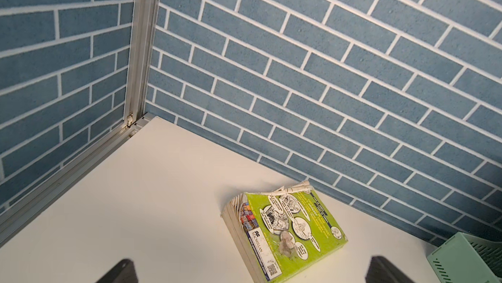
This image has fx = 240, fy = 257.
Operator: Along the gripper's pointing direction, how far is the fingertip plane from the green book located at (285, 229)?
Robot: 20.6 cm
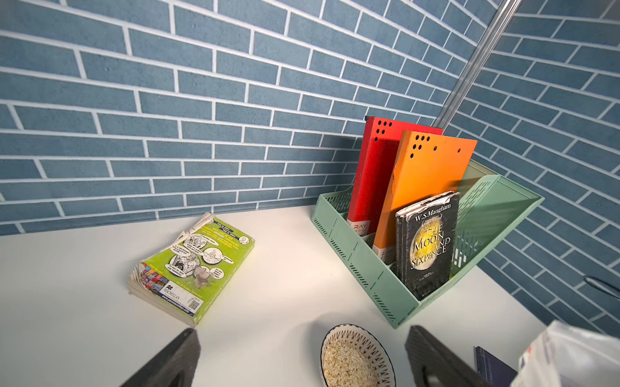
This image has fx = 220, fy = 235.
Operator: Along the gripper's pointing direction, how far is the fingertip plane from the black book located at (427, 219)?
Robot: 29.7 cm
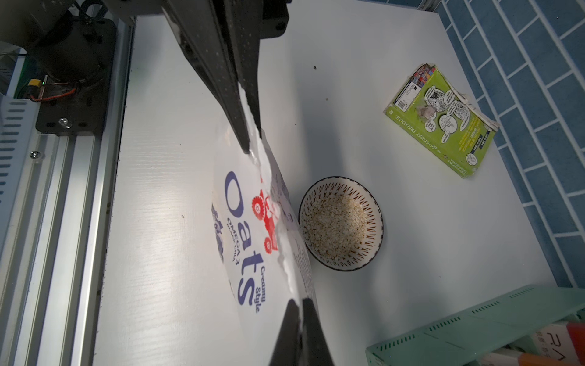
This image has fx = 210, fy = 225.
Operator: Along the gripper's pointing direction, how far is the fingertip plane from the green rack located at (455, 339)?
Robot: 9.1 cm
